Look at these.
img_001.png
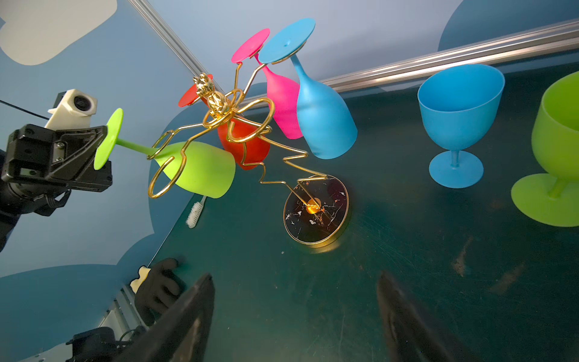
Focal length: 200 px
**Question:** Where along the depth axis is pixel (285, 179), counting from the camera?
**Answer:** ~57.0 centimeters

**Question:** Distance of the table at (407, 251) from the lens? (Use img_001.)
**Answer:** ~32.8 centimeters

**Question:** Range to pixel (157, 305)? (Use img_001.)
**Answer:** ~51.7 centimeters

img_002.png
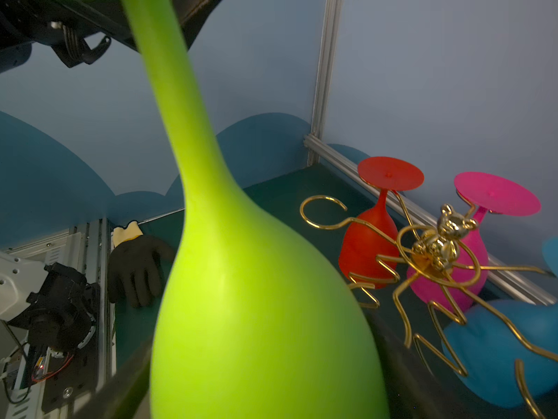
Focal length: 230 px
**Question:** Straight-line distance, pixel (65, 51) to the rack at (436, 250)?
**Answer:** ~35.6 centimeters

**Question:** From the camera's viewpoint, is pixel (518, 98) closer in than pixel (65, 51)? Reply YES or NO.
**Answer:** NO

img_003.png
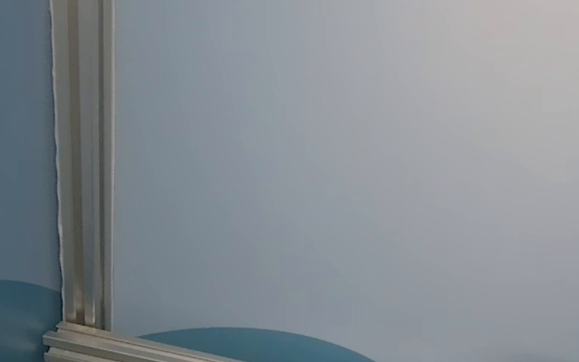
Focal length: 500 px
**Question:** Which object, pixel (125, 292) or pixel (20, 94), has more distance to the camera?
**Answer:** pixel (125, 292)

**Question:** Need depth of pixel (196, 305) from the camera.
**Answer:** ~56.8 centimeters

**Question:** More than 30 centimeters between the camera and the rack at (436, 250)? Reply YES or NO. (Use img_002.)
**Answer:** NO

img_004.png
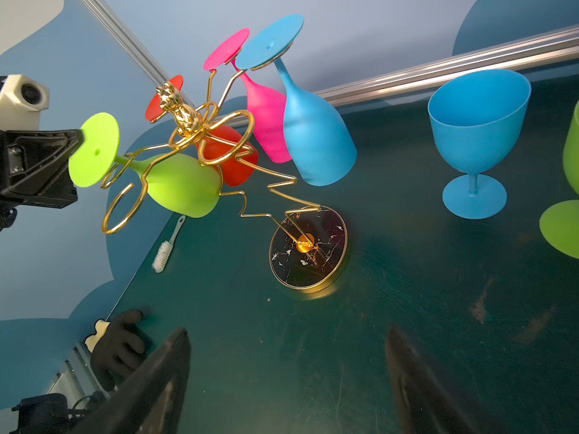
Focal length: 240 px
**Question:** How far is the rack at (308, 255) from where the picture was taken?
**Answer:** ~43.3 centimeters

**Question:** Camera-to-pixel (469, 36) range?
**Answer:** ~40.4 centimeters

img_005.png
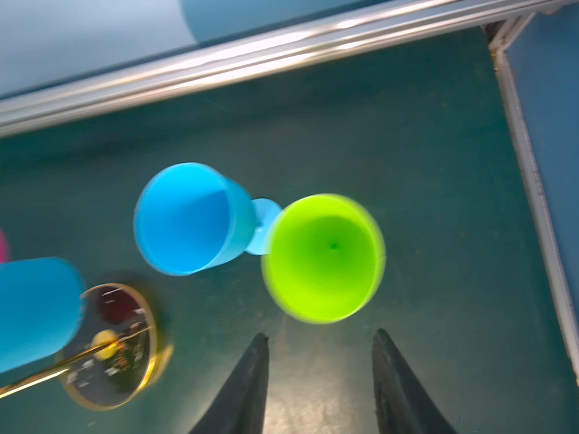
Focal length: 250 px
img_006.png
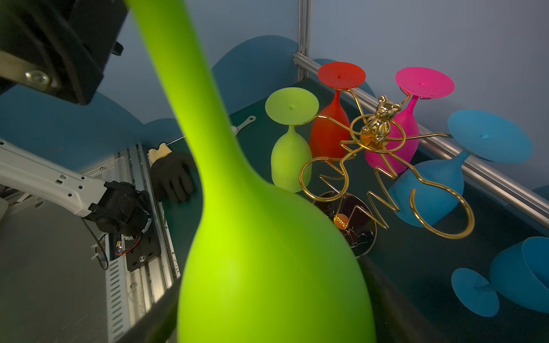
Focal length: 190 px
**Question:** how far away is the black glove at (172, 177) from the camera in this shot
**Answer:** ~56.1 centimeters

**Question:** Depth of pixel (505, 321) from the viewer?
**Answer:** ~34.7 centimeters

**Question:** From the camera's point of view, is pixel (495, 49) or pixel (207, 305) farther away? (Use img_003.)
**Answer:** pixel (207, 305)

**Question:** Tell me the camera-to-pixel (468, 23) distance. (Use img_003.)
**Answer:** ~44.1 centimeters

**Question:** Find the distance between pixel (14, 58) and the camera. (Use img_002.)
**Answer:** ~16.8 centimeters

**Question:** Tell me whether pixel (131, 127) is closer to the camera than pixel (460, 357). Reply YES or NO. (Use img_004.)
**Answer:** NO

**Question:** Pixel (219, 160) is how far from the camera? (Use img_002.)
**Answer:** ~6.5 centimeters

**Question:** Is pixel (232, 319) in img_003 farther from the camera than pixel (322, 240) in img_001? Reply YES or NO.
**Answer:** YES

